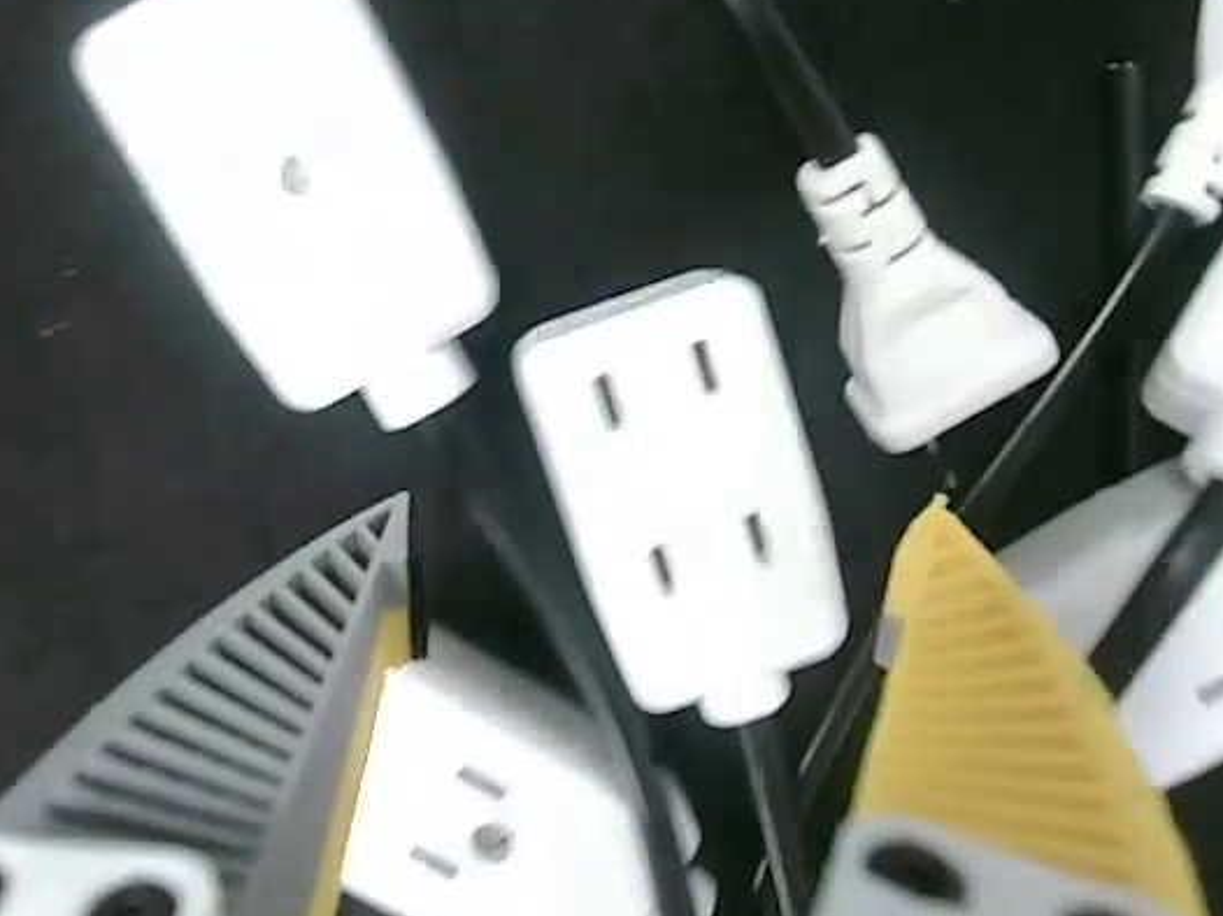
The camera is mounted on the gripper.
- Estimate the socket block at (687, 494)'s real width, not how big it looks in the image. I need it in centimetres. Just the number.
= 2.8
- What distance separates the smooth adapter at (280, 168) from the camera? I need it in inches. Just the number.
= 4.2
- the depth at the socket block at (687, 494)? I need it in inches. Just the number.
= 4.5
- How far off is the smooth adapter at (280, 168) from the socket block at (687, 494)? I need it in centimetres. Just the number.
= 5.5
